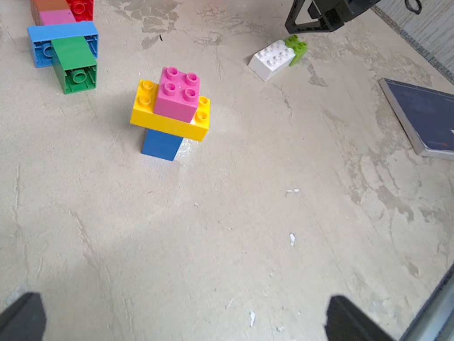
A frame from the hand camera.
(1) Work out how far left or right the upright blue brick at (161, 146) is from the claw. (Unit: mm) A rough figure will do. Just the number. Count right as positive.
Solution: -25
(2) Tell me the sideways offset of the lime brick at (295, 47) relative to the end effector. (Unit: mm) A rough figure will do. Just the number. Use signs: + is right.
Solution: 149
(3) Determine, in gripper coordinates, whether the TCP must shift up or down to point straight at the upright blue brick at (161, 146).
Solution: down
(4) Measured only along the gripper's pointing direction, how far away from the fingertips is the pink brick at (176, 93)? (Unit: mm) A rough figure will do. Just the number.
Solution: 153
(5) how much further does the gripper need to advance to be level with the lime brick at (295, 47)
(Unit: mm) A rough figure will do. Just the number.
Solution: 359
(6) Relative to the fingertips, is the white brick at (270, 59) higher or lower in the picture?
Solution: higher
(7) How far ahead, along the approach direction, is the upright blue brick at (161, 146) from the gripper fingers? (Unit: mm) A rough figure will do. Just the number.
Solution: 172
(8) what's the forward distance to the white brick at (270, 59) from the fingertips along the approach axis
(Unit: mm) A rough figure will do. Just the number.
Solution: 319
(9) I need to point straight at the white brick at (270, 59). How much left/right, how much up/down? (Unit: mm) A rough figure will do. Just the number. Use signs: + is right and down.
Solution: [104, -4]
